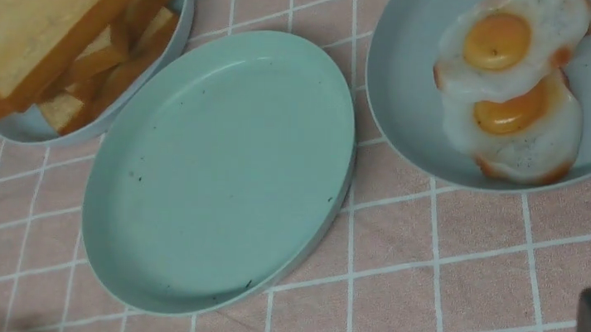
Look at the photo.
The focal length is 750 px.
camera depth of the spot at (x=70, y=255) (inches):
20
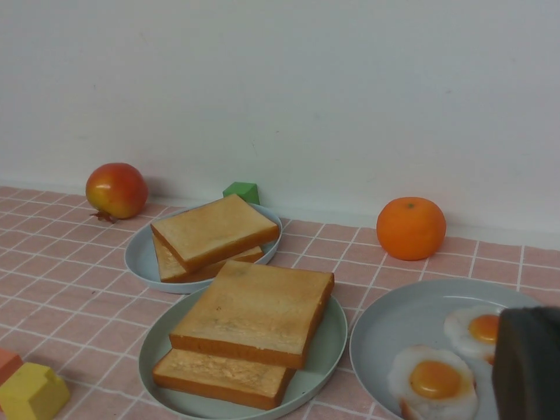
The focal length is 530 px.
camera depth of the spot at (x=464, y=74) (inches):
21
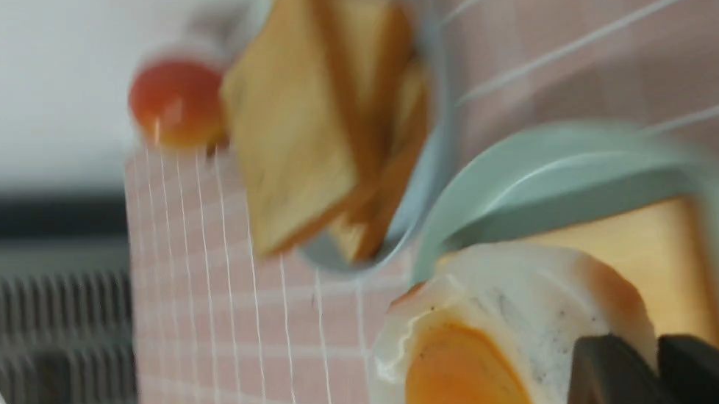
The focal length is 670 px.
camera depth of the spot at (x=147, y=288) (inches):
28
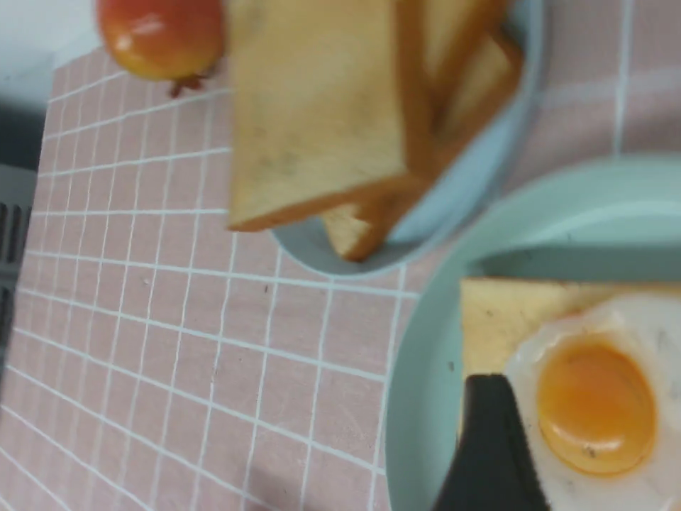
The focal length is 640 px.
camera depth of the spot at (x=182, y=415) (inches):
16
